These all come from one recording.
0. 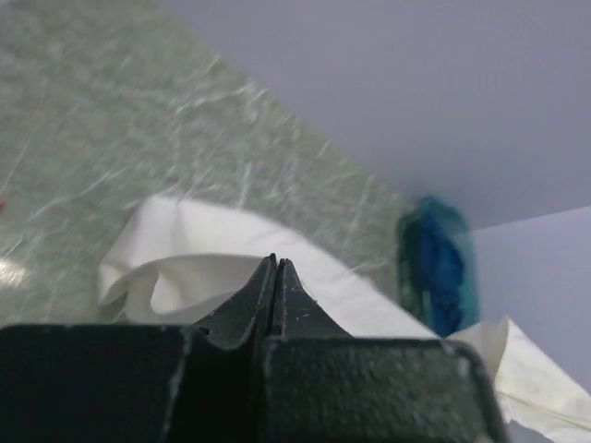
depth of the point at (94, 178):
45.2 centimeters
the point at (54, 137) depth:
43.3 centimeters
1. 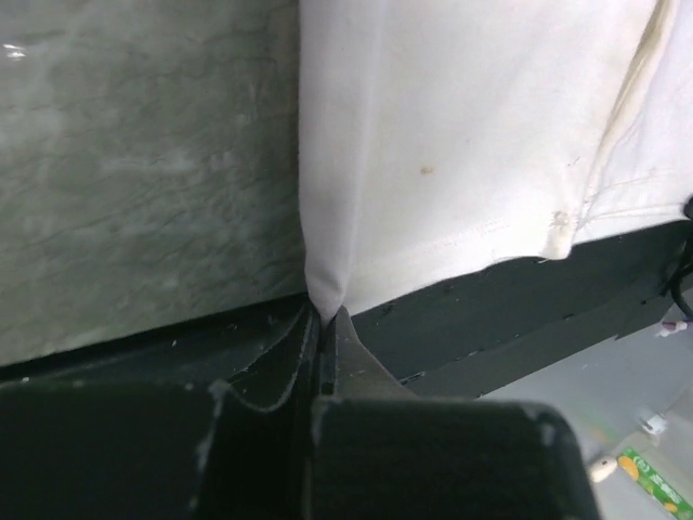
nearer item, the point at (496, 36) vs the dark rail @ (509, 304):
the point at (496, 36)
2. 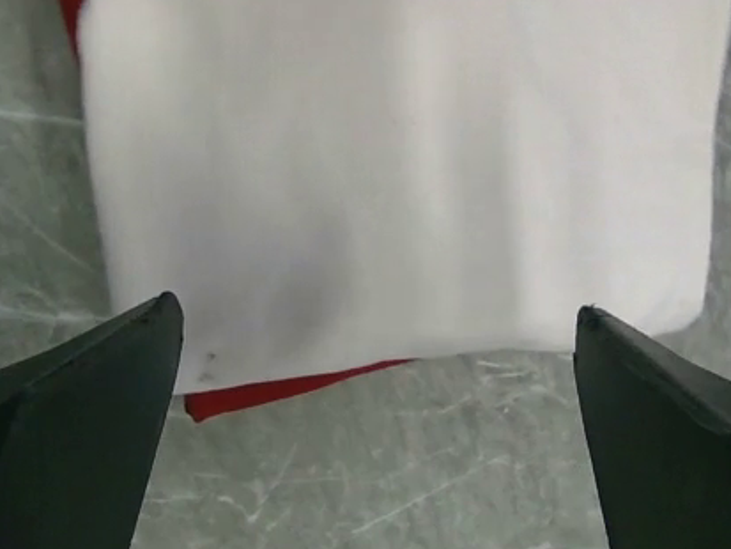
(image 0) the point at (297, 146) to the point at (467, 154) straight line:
35.4 centimeters
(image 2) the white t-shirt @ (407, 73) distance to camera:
24.5 centimeters
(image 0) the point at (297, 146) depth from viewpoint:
71.3 centimeters
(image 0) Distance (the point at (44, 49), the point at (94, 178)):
17.3 centimeters
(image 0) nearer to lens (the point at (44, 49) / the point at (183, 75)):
the point at (44, 49)
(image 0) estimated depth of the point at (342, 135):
76.7 centimeters
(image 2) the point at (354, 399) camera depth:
35.7 centimeters
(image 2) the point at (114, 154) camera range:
21.8 centimeters
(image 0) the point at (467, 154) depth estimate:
74.5 centimeters
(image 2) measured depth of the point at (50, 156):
27.3 centimeters
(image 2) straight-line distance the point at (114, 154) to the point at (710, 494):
19.2 centimeters
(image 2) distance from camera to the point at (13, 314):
28.7 centimeters
